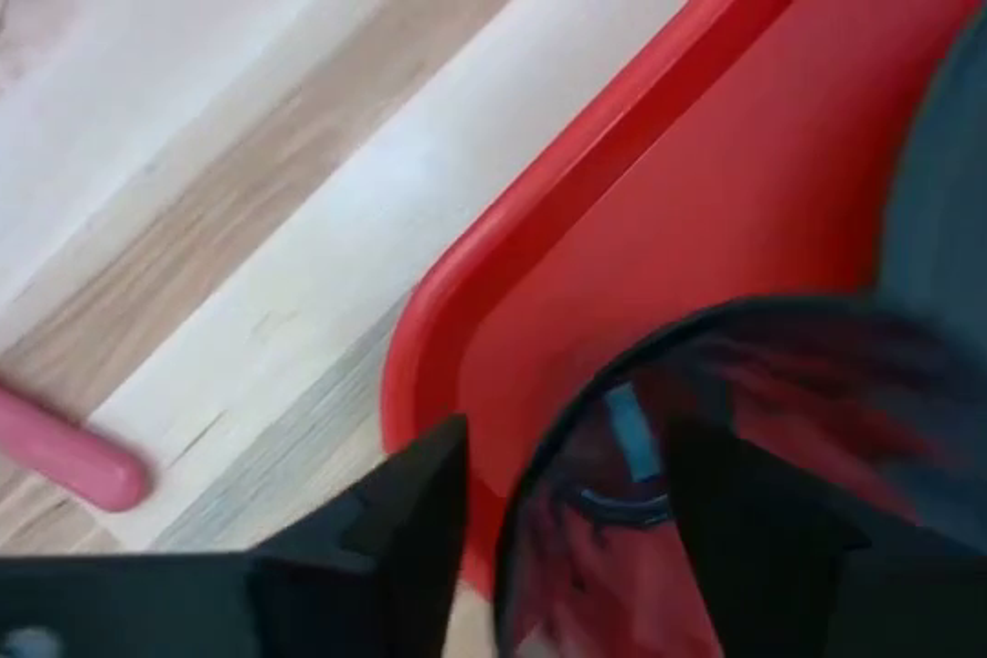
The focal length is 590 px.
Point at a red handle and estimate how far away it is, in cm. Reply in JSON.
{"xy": [57, 448], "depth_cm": 18.9}
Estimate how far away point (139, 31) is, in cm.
18.6
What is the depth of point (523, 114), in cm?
19.4
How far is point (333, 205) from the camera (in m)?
0.193
